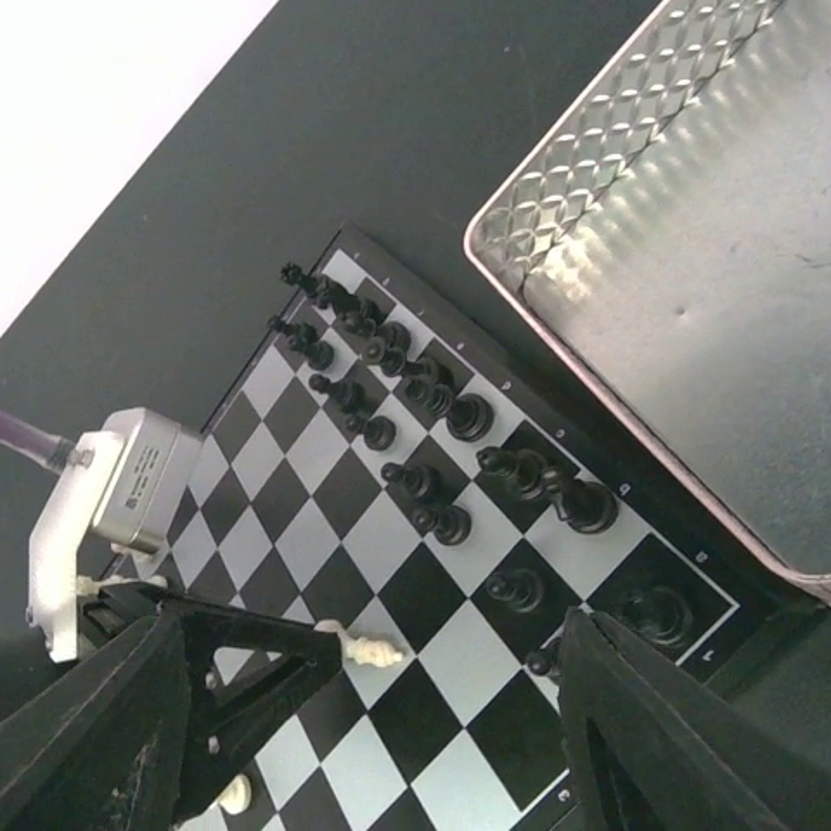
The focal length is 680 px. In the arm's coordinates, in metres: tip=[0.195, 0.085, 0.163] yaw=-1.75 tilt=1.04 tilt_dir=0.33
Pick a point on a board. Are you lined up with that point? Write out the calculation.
Board: pixel (442, 740)
Going straight down, the gripper lands at: (699, 680)
Error right in the image ≈ -0.087 m
Error up in the image ≈ -0.019 m
Image right, in the arm's axes = (cos(yaw), sin(yaw)) = (cos(-1.75), sin(-1.75)) = (-0.178, -0.984)
Image up, in the arm's axes = (-sin(yaw), cos(yaw)) = (0.984, -0.178)
Move = error right × image right + error up × image up = -0.087 × (-0.178, -0.984) + (-0.019) × (0.984, -0.178) = (-0.003, 0.089) m
New position = tip + move = (0.195, 0.085) + (-0.003, 0.089) = (0.192, 0.174) m
Distance to move = √((-0.003)² + 0.089²) = 0.089 m
Lined up (within 0.02 m)? 0.089 ≥ 0.02, so no
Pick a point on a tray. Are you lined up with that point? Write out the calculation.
Tray: pixel (700, 238)
Going straight down, the gripper lands at: (699, 680)
Error right in the image ≈ 0.028 m
Error up in the image ≈ 0.148 m
Image right, in the arm's axes = (cos(yaw), sin(yaw)) = (cos(-1.75), sin(-1.75)) = (-0.178, -0.984)
Image up, in the arm's axes = (-sin(yaw), cos(yaw)) = (0.984, -0.178)
Move = error right × image right + error up × image up = 0.028 × (-0.178, -0.984) + 0.148 × (0.984, -0.178) = (0.141, -0.054) m
New position = tip + move = (0.195, 0.085) + (0.141, -0.054) = (0.336, 0.031) m
Distance to move = √(0.141² + (-0.054)²) = 0.151 m
Lined up (within 0.02 m)? 0.151 ≥ 0.02, so no
